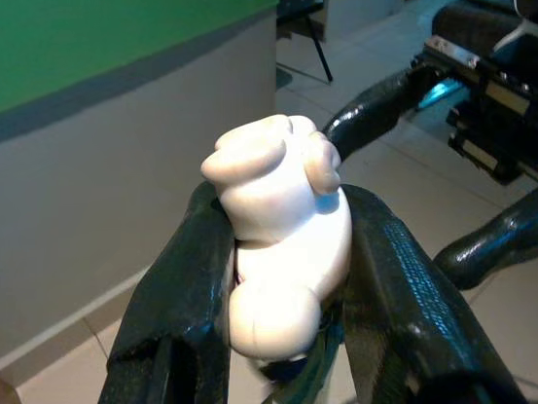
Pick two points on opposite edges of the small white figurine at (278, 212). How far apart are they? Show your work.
True size ~ 4.7 cm
Endpoints: (263, 119), (302, 351)
Size in the image = sqrt((302 - 263)**2 + (351 - 119)**2) = 235 px
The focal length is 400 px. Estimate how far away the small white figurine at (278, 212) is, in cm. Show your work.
Distance from the camera = focal length * true size / size in the image = 400 * 4.7 / 235 = 8.0 cm
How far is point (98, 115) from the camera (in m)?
0.596
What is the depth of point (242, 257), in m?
0.079
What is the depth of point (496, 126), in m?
0.161
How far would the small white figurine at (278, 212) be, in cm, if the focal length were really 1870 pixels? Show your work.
Distance from the camera = focal length * true size / size in the image = 1870 * 4.7 / 235 = 37.4 cm
